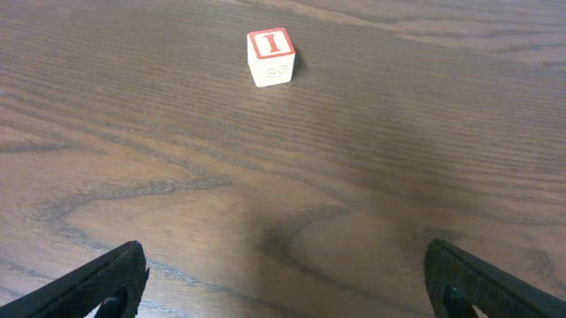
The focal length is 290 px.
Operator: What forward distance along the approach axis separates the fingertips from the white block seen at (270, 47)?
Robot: 6.1 inches
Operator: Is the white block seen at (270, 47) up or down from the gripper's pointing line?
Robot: up
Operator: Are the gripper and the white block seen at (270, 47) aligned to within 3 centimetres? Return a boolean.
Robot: false
